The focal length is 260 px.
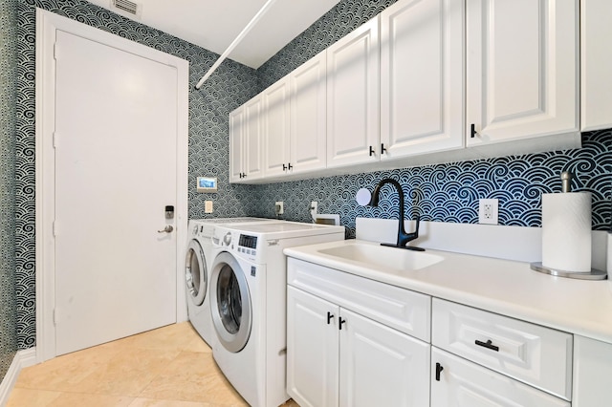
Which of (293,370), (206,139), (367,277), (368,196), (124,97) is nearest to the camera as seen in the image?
(367,277)

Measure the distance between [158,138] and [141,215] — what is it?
28.7 inches

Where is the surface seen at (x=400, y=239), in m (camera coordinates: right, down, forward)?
(0.55, 0.21, 1.50)

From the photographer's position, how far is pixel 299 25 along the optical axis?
2.30m

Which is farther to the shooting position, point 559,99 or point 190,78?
point 190,78

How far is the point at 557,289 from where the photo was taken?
0.79 metres

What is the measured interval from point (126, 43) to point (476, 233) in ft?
9.86

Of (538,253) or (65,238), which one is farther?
(65,238)

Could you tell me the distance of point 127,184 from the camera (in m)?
2.22

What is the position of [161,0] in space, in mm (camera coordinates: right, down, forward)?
(-1134, -1591, 2002)

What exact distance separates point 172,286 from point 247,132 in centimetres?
165

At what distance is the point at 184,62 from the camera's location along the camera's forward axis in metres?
2.53

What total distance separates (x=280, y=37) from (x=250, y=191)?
1614mm

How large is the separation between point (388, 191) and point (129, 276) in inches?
89.5

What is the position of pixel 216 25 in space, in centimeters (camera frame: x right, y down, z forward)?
(-80, -160, 229)

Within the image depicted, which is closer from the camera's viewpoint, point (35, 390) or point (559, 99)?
point (559, 99)

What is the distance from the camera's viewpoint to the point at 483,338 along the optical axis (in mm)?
743

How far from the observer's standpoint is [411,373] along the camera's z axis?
0.90 meters

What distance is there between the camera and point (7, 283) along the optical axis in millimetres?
1666

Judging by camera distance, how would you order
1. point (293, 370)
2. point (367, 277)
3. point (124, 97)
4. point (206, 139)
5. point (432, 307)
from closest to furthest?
point (432, 307), point (367, 277), point (293, 370), point (124, 97), point (206, 139)

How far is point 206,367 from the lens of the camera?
5.97 feet

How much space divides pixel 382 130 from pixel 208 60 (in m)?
2.26

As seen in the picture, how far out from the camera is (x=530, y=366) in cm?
66
